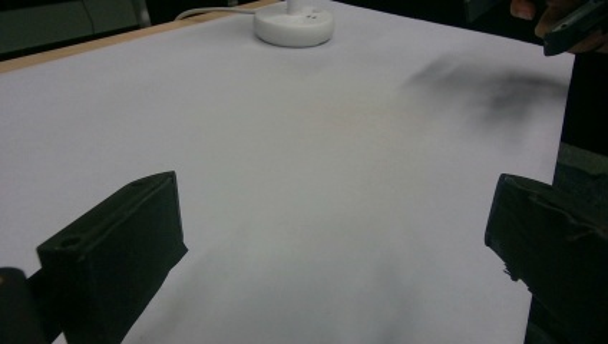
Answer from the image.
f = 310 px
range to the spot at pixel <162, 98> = 30.8cm.
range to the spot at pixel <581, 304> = 6.4cm.
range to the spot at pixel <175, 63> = 37.3cm.
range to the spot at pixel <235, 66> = 37.3cm.
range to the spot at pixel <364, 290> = 16.3cm.
